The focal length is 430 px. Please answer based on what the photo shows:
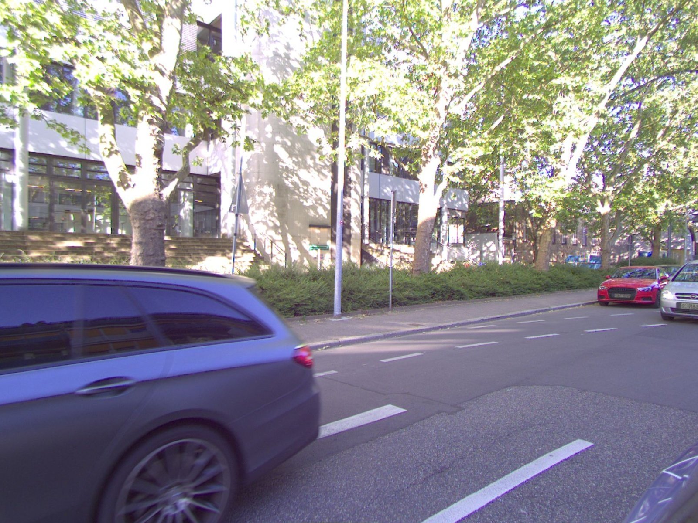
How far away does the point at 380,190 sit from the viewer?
99.7ft

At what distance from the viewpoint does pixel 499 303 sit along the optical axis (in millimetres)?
14374

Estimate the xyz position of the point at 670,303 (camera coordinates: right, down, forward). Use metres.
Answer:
(8.28, 1.04, 11.61)

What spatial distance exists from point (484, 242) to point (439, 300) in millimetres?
35175

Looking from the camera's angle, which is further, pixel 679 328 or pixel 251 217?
pixel 251 217

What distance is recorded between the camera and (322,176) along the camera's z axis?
20.7m

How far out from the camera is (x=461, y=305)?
44.5ft

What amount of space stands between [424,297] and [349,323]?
4133 mm

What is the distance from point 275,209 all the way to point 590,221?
4478 centimetres

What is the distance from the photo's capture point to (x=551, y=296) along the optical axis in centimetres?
1720

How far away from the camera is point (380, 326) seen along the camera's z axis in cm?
960

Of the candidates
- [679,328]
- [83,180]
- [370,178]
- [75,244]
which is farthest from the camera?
[370,178]

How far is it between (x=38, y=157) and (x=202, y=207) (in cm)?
804

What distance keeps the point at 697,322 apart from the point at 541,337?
518cm

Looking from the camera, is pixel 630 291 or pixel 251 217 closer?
pixel 630 291

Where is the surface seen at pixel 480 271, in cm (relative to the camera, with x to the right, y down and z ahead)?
(486, 37, 1629)

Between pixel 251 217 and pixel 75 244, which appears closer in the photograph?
pixel 75 244

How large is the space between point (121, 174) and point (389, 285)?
7.34 m

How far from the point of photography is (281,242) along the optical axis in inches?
754

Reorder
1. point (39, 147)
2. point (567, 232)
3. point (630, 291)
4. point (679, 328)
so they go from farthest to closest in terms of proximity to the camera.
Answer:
point (567, 232) → point (39, 147) → point (630, 291) → point (679, 328)

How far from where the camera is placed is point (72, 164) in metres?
21.9

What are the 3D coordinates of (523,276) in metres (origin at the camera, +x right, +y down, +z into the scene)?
(7.14, 0.60, 18.17)

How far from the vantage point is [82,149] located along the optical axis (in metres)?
10.4
